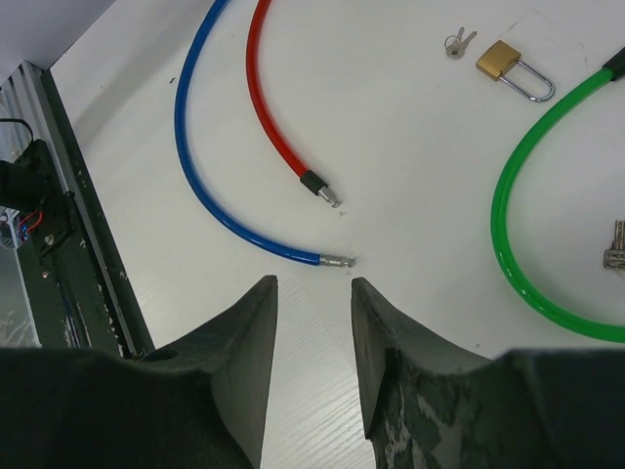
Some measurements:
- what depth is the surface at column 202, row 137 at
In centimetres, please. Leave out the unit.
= 48.4
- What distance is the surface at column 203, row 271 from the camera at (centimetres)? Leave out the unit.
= 43.7
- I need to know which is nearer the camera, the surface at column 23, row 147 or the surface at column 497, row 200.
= surface at column 497, row 200
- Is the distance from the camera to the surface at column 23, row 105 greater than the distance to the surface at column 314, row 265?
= yes
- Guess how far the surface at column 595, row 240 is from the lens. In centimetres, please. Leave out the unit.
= 30.1
